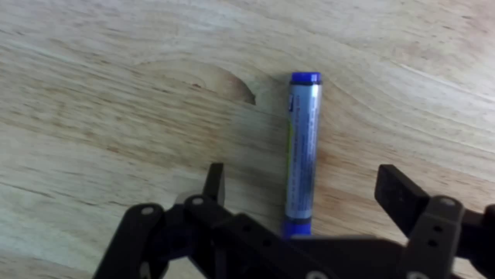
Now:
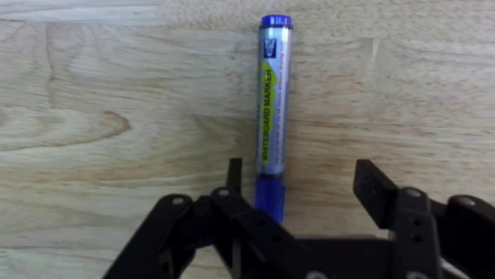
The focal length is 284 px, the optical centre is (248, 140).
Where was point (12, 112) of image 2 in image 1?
out of view
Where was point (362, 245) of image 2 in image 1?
on the gripper
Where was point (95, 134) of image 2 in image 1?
out of view
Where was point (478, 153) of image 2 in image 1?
[11, 54]
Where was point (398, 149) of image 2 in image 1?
out of view
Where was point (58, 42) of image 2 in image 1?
out of view
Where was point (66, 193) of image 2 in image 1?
out of view
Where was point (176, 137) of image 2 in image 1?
out of view
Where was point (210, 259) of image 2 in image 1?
out of view
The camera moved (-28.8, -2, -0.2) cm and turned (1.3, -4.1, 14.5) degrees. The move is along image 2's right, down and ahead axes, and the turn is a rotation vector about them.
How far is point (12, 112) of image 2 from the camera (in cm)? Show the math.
In image 1: out of view, so can't triangulate
Estimated depth ≈ 18.4 cm
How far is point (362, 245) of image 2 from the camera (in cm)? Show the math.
In image 1: it moves with the camera, so can't triangulate
Estimated depth ≈ 9.3 cm
